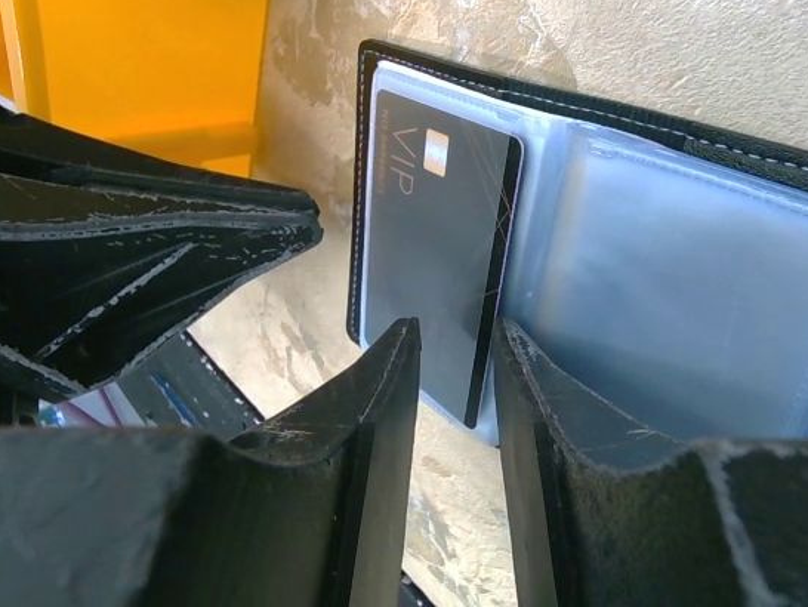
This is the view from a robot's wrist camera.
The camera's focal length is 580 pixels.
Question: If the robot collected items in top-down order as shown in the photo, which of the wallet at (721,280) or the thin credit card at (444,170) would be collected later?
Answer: the wallet

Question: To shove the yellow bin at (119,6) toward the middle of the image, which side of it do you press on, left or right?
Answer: left

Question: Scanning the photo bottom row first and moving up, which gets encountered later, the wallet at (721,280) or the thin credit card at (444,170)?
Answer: the thin credit card

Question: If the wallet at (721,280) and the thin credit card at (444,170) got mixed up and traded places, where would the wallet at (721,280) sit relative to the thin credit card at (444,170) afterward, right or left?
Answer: left

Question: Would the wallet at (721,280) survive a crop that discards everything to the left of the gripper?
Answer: yes

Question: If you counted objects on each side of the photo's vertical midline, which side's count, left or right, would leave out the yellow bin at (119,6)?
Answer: right

